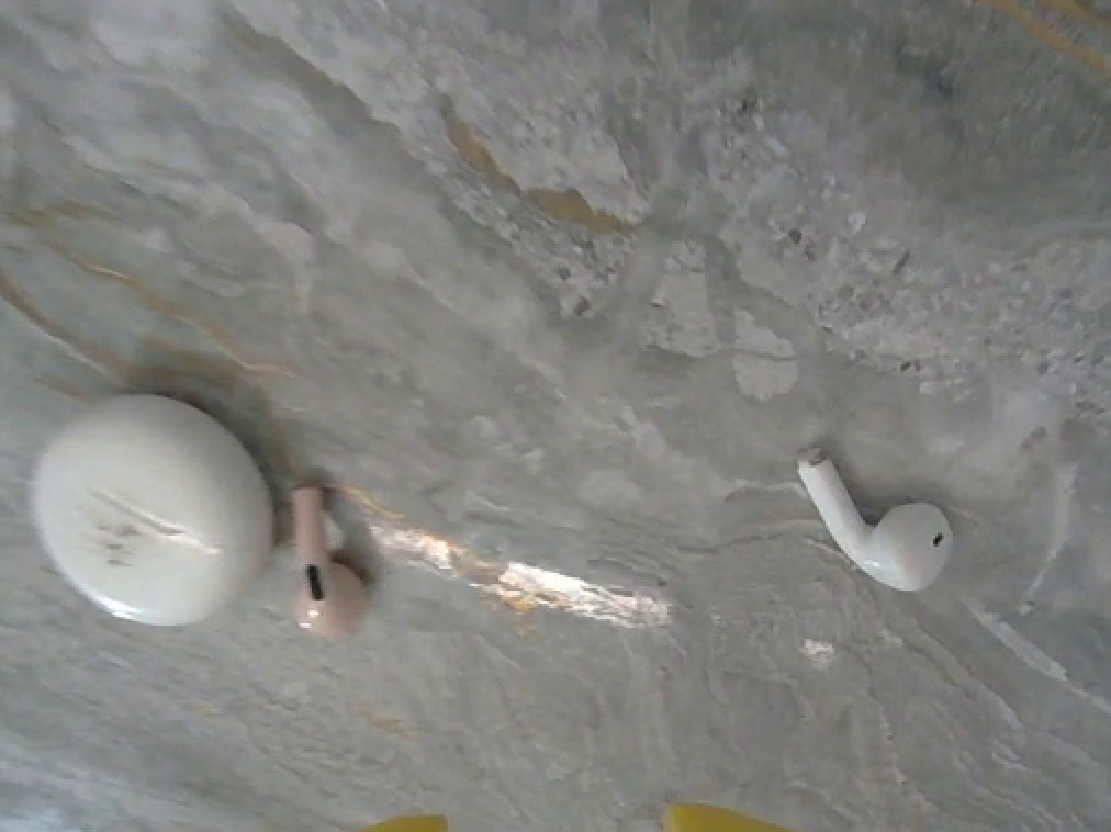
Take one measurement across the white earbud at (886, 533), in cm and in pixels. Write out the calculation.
Physical size ~ 2.7 cm
Endpoints: (809, 497), (946, 562)
Apparent size = sqrt((946 - 809)**2 + (562 - 497)**2) = 152 px
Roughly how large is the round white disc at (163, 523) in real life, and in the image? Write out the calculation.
Physical size ~ 4.7 cm
Endpoints: (78, 417), (227, 604)
Apparent size = sqrt((227 - 78)**2 + (604 - 417)**2) = 239 px
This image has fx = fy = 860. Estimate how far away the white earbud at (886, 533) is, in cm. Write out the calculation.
Depth = focal length * physical size / apparent size = 860 * 2.7 / 152 = 15.3 cm
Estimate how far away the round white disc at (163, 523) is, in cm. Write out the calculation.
Depth = focal length * physical size / apparent size = 860 * 4.7 / 239 = 16.9 cm
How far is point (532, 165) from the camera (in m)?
0.150
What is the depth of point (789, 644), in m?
0.177
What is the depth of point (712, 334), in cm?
15.6
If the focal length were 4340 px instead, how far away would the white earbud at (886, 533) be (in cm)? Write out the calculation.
Depth = focal length * physical size / apparent size = 4340 * 2.7 / 152 = 77.1 cm
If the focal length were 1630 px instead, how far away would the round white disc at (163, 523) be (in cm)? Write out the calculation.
Depth = focal length * physical size / apparent size = 1630 * 4.7 / 239 = 32.1 cm
